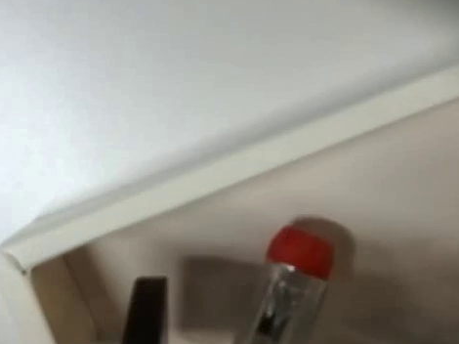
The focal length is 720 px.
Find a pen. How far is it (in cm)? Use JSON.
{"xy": [272, 333], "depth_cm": 17.7}
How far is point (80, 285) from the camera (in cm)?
18.4
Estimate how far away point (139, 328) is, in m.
0.135
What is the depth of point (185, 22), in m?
0.169
